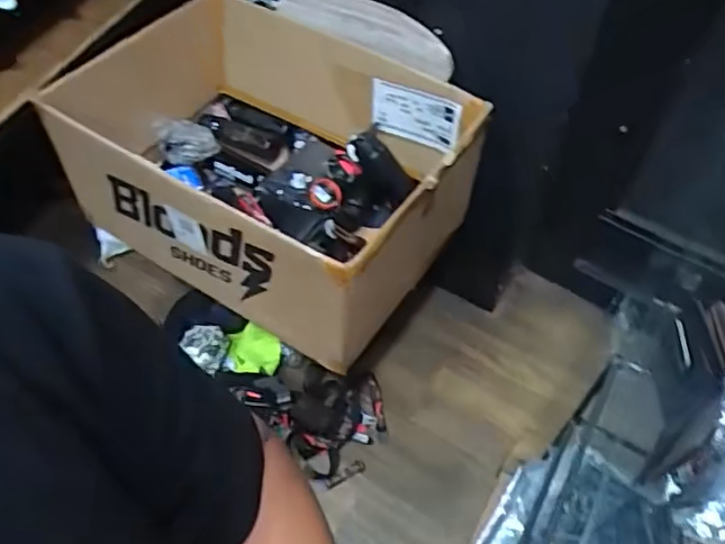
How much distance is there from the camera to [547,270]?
1821mm

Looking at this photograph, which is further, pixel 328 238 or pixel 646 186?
pixel 646 186

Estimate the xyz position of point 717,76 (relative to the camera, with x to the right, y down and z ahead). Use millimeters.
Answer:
(684, -375, 1196)

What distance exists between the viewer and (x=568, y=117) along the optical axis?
1353 mm

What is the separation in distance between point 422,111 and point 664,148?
0.543 metres

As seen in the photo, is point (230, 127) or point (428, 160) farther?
point (230, 127)

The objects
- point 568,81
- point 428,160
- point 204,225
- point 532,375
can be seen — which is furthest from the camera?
point 532,375

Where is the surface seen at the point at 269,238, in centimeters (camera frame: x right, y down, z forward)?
(-14.8, -5.3, 101.5)

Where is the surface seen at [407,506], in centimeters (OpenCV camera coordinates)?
(11.1, 57.4, 156.8)

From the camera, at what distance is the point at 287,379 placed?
164.2 centimetres

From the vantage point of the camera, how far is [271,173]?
1430 mm

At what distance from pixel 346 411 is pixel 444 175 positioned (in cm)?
76.6

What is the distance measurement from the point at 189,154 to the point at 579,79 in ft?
2.825

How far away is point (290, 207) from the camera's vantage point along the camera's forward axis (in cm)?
139.9

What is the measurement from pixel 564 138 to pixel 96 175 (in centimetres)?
99.6

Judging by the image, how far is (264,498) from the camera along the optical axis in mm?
429

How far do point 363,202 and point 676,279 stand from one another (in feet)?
2.547

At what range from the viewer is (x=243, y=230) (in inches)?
41.11

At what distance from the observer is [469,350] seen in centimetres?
169.6

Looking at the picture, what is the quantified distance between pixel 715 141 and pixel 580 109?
11.79 inches

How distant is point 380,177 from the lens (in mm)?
1433

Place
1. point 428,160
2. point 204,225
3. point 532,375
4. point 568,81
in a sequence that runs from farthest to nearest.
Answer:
point 532,375, point 428,160, point 568,81, point 204,225

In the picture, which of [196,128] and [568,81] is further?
[196,128]
